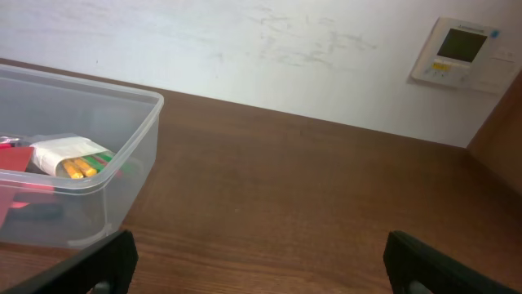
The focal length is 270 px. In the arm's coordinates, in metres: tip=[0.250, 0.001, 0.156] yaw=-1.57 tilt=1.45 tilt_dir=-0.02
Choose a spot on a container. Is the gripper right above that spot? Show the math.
Container: at (53, 104)
Going straight down, the gripper lands: below the image
Gap right in the image ≈ -0.257 m
Gap up in the image ≈ 0.259 m
Image right, in the arm's axes = (cos(yaw), sin(yaw)) = (cos(-1.57), sin(-1.57)) = (0.001, -1.000)
Image up, in the arm's axes = (-sin(yaw), cos(yaw)) = (1.000, 0.001)
Move = gap right * image right + gap up * image up = -0.257 * (0.001, -1.000) + 0.259 * (1.000, 0.001) = (0.259, 0.257) m
Goal = tip + move = (0.250, 0.001) + (0.259, 0.257) = (0.509, 0.258) m
Distance to move = sqrt(0.259^2 + 0.257^2) = 0.365 m
Lined up (within 0.02 m)? 0.365 >= 0.02, so no
